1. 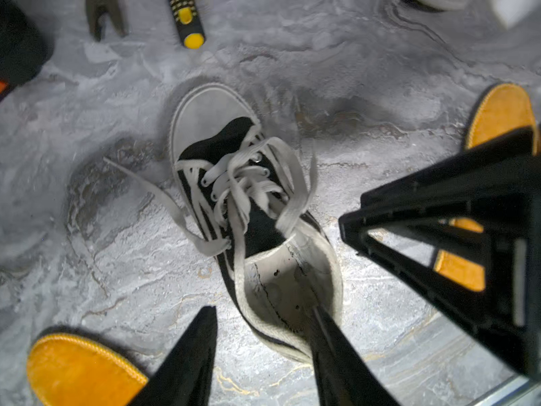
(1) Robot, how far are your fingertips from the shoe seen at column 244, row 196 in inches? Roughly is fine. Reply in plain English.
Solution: Approximately 3 inches.
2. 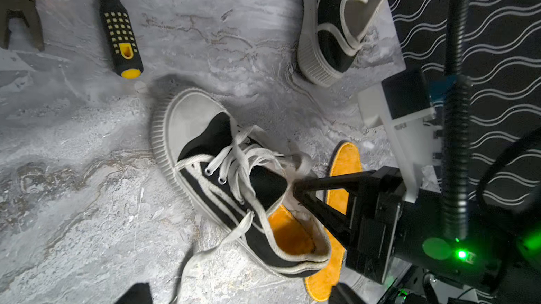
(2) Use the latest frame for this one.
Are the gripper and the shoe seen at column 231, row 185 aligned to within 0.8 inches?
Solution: no
